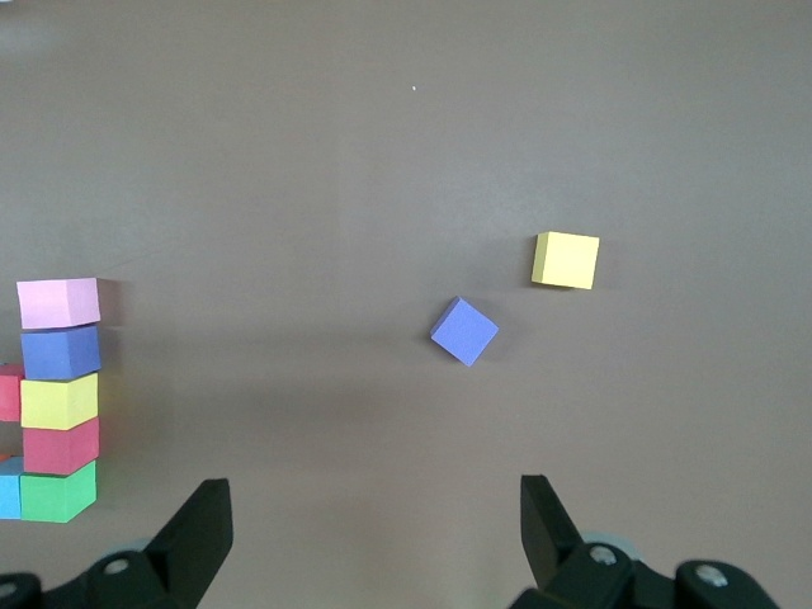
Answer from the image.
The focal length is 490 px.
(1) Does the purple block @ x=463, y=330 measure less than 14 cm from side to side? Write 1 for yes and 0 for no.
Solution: 1
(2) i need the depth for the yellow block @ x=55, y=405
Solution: Estimated at 61.8 cm.
